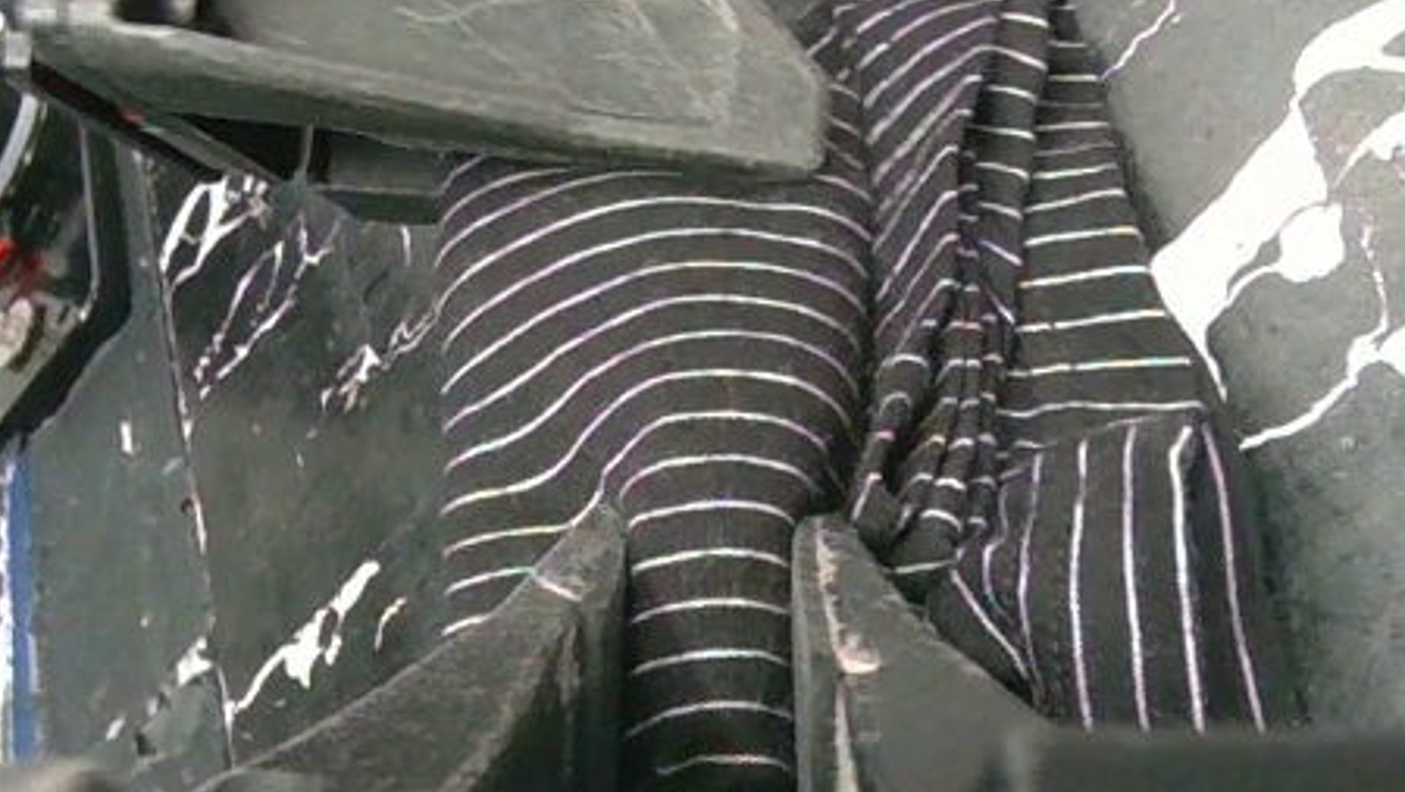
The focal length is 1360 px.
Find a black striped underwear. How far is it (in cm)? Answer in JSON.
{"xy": [868, 342], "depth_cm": 16.0}
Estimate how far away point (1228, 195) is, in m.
0.15
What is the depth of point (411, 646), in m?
0.22
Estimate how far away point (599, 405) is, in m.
0.15
